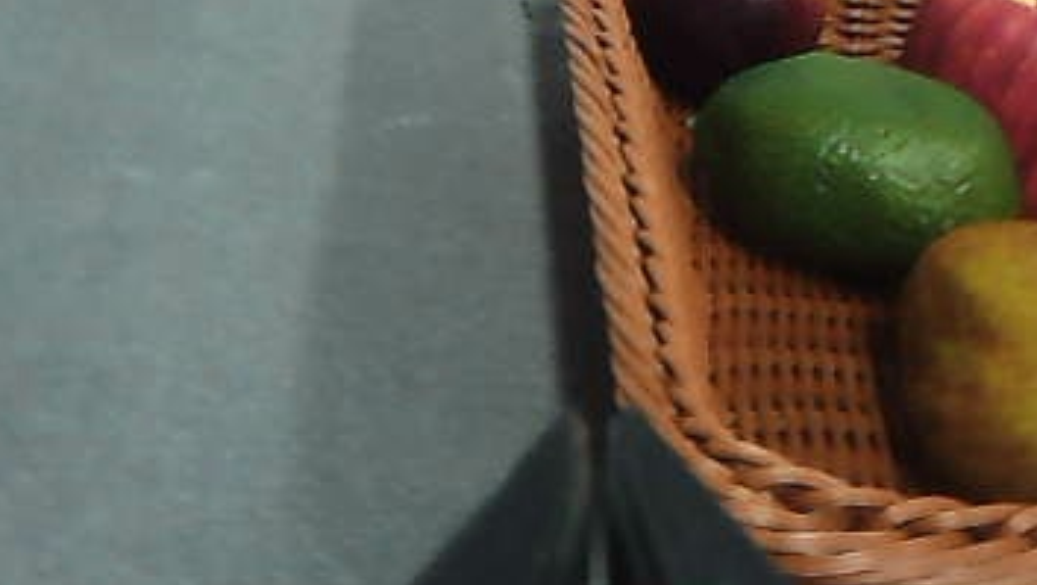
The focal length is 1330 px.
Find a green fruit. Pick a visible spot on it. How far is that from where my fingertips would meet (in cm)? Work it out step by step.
Where the fingertips would meet: at (611, 451), depth ≈ 12.3 cm
Green fruit: at (835, 160), depth ≈ 32.5 cm
Forward = object depth - fingertip depth = 32.5 - 12.3 = 20.2 cm
Right of the fingertips ≈ 5.6 cm
Down from the fingertips ≈ -2.3 cm
Distance = √(forward² + right² + down²) = √(20.2² + 5.6² + (-2.3)²) = 21.1 cm
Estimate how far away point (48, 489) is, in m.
0.266
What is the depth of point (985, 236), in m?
0.300
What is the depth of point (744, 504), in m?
0.209
